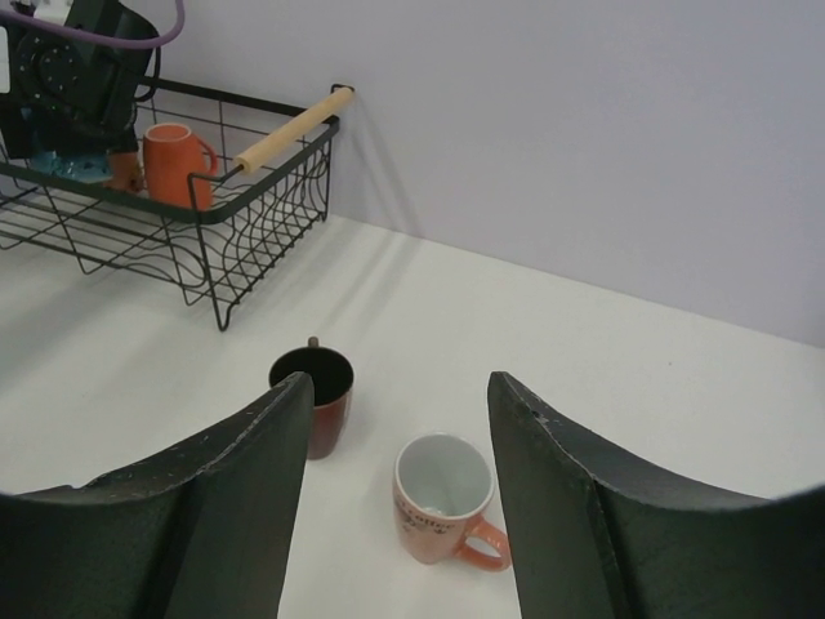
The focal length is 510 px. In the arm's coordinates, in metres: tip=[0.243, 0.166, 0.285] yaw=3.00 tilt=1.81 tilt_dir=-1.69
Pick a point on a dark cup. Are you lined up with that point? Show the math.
Dark cup: at (328, 366)
Going straight down, the gripper lands: below the picture
Gap right in the picture ~ -0.048 m
Gap up in the picture ~ 0.212 m
Picture right, in the arm's axes = (cos(yaw), sin(yaw)) = (cos(3.00), sin(3.00)) = (-0.990, 0.141)
Picture up, in the arm's axes = (-sin(yaw), cos(yaw)) = (-0.141, -0.990)
Move = gap right * picture right + gap up * picture up = -0.048 * (-0.990, 0.141) + 0.212 * (-0.141, -0.990) = (0.018, -0.217) m
Target = tip + move = (0.243, 0.166) + (0.018, -0.217) = (0.261, -0.051) m
Length of the move = sqrt(0.018**2 + (-0.217)**2) = 0.218 m
Lined up (within 0.02 m)? 0.218 >= 0.02, so no
